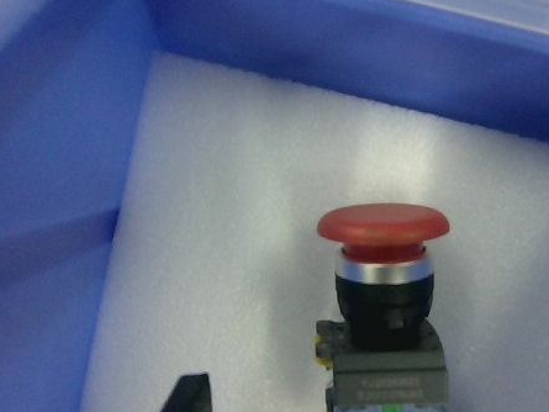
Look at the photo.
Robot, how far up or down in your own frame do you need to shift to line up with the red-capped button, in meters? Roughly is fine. Up: 0.03 m
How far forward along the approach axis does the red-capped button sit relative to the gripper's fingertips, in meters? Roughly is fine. ~0.04 m
